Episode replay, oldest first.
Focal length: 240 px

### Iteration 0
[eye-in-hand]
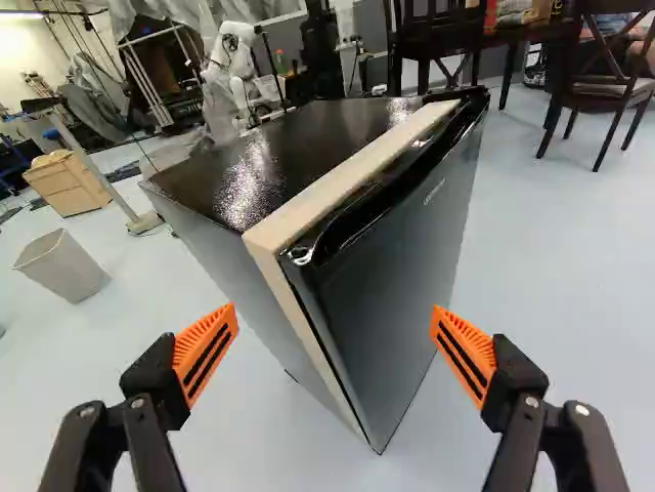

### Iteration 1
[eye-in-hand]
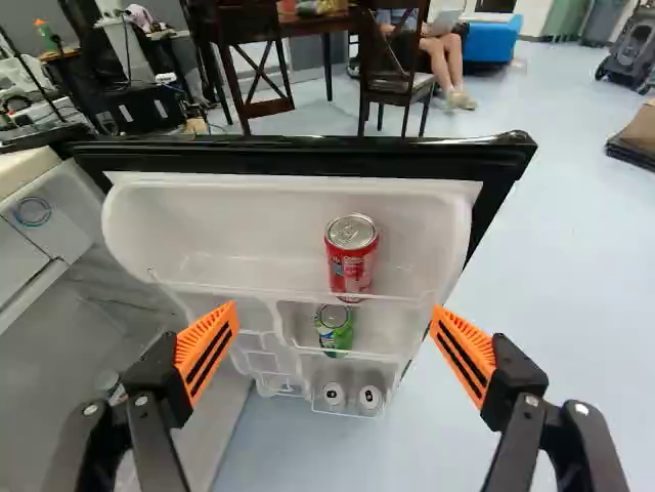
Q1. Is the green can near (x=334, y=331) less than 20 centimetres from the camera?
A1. No.

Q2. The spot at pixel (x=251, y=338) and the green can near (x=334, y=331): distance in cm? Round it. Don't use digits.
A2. Sixteen centimetres.

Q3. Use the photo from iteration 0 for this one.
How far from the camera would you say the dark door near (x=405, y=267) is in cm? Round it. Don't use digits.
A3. Thirty-five centimetres.

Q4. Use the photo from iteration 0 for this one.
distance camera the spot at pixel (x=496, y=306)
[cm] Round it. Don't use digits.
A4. Ninety-six centimetres.

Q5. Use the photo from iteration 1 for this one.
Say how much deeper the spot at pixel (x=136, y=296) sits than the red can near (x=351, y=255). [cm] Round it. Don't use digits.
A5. Twenty-nine centimetres.

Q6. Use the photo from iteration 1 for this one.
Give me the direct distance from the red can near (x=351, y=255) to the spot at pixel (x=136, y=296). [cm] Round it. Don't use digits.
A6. Fifty-four centimetres.

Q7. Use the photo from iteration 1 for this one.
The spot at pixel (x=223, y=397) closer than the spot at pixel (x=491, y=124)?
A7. Yes.

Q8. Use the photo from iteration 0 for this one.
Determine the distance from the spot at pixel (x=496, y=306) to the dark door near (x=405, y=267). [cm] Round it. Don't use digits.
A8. Eighty-three centimetres.

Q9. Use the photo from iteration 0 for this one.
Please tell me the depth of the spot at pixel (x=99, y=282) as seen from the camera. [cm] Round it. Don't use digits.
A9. One hundred fifty-four centimetres.

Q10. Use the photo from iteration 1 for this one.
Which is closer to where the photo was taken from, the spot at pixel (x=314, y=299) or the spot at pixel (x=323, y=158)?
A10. The spot at pixel (x=323, y=158).

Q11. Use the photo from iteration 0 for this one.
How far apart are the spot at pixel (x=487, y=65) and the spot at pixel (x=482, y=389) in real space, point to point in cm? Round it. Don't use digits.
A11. Four hundred thirty-two centimetres.

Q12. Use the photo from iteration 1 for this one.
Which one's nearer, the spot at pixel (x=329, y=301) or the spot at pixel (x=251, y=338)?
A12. The spot at pixel (x=329, y=301).

